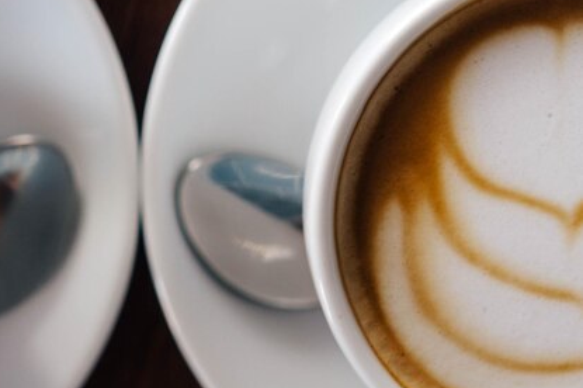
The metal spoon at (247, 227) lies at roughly 29.0cm from the camera.
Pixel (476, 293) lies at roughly 26.7cm from the camera.
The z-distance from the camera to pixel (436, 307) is 26.8cm.
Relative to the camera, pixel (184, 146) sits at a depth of 27.8cm.
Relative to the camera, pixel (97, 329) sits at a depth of 28.2cm.
